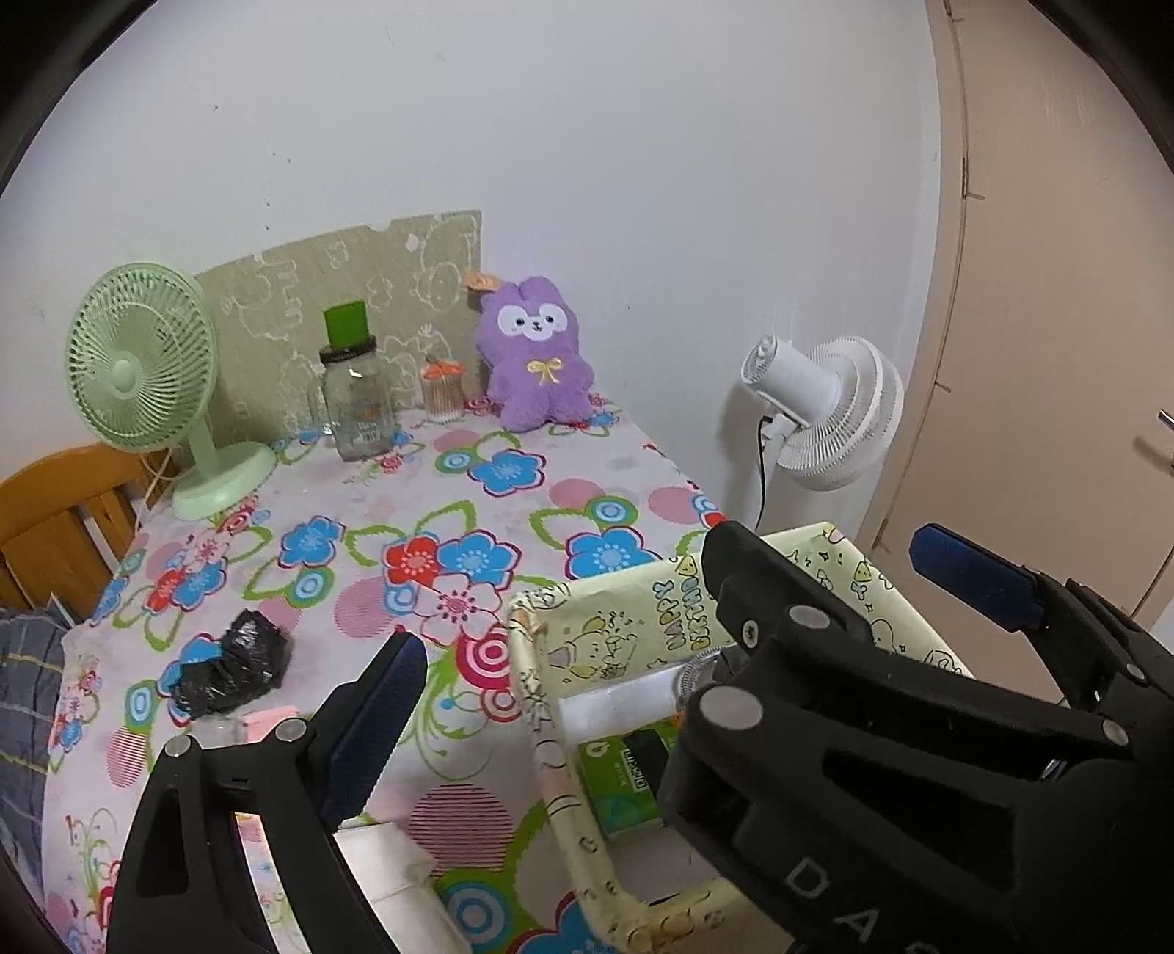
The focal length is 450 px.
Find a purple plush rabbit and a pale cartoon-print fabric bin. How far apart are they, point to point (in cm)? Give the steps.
Purple plush rabbit: pixel (527, 332), depth ≈ 52.7 cm
Pale cartoon-print fabric bin: pixel (637, 621), depth ≈ 22.5 cm
Gap in the image plane ≈ 29.7 cm
Depth gap = 52.7 − 22.5 = 30.2 cm
Total distance = √(gap in the image plane² + depth gap²) = √(29.7² + 30.2²) = 42.4 cm
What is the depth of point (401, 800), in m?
0.198
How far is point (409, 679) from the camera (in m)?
0.100
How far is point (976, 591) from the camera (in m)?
0.104
